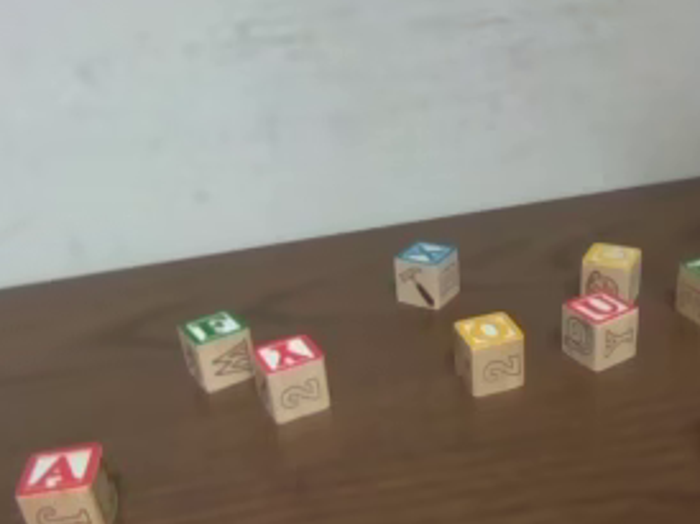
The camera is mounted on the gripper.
<question>If the robot picked up the green-faced cube located at (213, 336) and carried it over to the baseball-faced cube located at (65, 486), would it move up or down in the image?
(a) up (b) down</question>
<answer>(b) down</answer>
<question>Assess: is the green-faced cube located at (213, 336) too wide for a finger spread of 20 mm?
(a) Yes (b) No</question>
<answer>(a) Yes</answer>
<question>To put the baseball-faced cube located at (65, 486) where the green-faced cube located at (213, 336) is, should it go right or left in the photo?
(a) left (b) right</question>
<answer>(b) right</answer>
